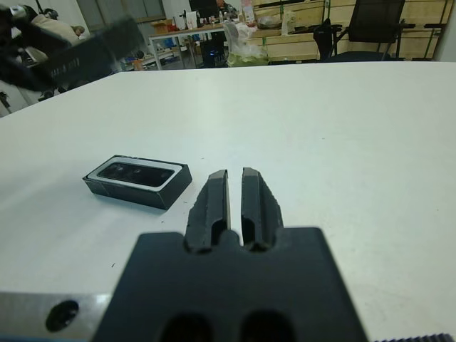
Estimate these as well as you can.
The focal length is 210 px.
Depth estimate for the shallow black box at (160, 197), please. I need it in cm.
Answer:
~19.6 cm
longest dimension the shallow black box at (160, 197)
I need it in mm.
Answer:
~110 mm
